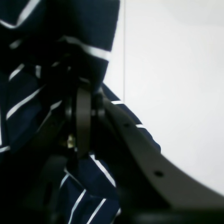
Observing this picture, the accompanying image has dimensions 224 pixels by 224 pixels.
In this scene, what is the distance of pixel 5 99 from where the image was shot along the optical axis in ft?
0.374

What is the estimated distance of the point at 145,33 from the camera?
212 mm

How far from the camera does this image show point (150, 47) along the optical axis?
218 mm

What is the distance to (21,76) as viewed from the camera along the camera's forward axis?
12.1 centimetres

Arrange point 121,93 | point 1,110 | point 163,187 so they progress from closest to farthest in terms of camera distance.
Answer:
point 163,187, point 1,110, point 121,93

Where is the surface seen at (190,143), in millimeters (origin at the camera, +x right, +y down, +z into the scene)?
(114, 48, 273)

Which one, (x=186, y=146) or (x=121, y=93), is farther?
(x=186, y=146)

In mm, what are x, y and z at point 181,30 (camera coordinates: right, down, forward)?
(95, -113, 252)

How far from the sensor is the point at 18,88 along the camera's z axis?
0.394 feet

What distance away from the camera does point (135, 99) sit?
0.206 m

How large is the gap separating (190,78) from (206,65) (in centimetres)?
5.1

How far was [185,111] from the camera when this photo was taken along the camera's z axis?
26.4 cm

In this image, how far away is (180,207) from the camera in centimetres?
4.9

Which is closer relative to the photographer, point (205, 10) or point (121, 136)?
point (121, 136)

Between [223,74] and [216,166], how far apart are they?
161 mm

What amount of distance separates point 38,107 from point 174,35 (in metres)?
0.209

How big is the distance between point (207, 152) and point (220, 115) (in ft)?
0.233

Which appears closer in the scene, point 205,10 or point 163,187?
point 163,187

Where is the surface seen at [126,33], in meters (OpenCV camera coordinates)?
(0.016, -0.088, 0.195)

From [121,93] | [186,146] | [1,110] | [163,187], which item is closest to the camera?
[163,187]

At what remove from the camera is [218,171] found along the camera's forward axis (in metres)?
0.326

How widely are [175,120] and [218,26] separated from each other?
0.619 ft

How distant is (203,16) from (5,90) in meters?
0.304
